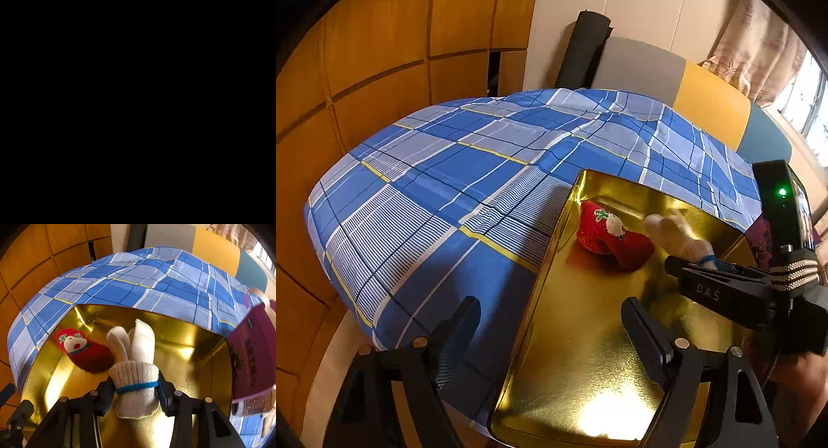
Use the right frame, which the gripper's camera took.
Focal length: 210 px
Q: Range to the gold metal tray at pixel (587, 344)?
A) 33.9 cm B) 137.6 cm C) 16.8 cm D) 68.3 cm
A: C
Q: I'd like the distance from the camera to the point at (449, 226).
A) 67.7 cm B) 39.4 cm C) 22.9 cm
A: C
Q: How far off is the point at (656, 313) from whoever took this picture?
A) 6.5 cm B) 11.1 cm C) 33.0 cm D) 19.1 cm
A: D
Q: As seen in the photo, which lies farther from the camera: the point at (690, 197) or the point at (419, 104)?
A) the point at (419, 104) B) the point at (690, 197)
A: A
